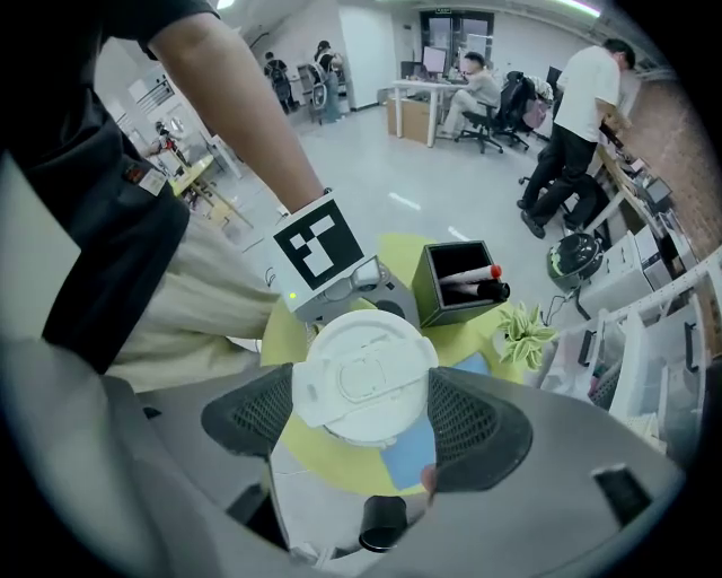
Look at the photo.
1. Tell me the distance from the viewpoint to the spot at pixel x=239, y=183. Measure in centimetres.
208.2
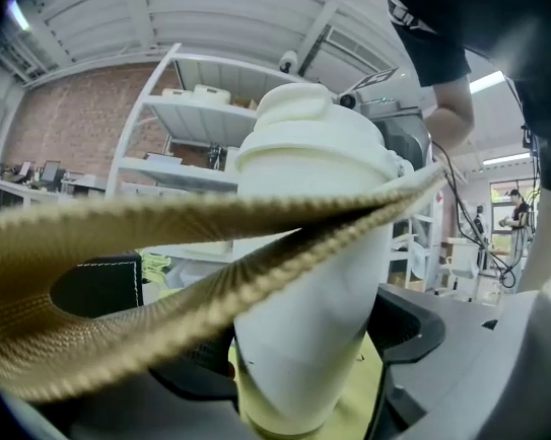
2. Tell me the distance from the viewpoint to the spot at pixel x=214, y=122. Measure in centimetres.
92.5
